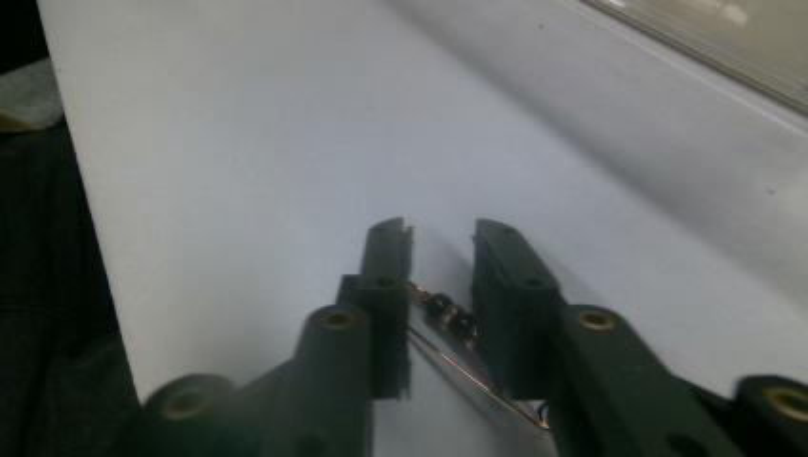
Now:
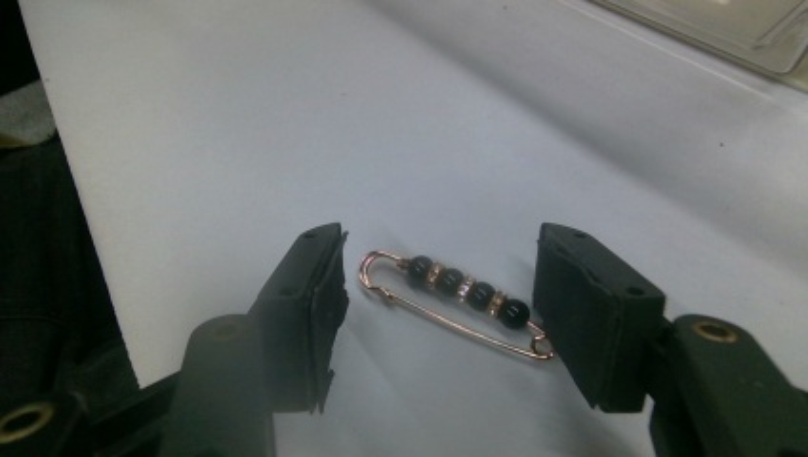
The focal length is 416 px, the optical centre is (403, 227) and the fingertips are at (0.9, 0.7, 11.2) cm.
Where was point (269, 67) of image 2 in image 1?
[286, 70]
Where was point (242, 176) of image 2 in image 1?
[253, 182]
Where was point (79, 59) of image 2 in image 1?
[93, 51]
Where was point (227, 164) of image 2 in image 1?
[239, 169]
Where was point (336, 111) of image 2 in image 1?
[351, 119]
